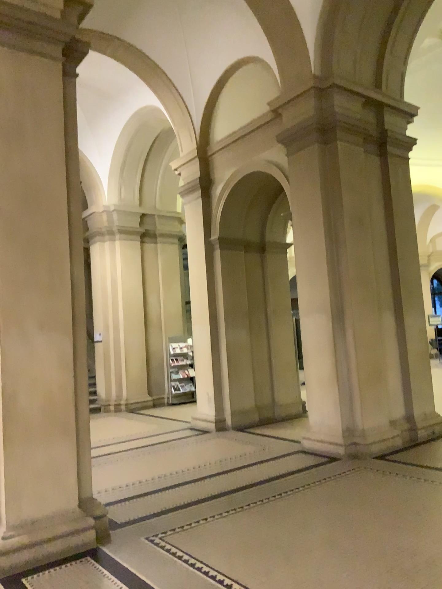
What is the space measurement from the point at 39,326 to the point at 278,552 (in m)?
2.39

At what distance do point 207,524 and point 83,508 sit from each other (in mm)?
993

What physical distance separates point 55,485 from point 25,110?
116 inches

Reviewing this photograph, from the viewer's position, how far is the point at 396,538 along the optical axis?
137 inches

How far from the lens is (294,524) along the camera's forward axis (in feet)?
12.6

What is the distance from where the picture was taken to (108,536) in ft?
12.6

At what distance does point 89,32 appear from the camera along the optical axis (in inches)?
172

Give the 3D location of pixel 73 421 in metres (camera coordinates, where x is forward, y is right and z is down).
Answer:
(3.94, -1.18, 1.07)

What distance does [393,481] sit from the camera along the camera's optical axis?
15.7ft

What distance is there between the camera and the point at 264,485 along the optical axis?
4840 mm

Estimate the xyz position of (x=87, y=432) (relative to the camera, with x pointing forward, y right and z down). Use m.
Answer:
(4.12, -1.11, 1.21)

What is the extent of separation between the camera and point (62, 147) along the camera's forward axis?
403 cm

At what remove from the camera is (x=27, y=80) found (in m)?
3.93

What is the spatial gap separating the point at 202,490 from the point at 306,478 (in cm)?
106

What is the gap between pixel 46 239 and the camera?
3.85m

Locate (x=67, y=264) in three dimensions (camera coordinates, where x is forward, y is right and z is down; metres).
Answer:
(3.93, -1.23, -0.19)
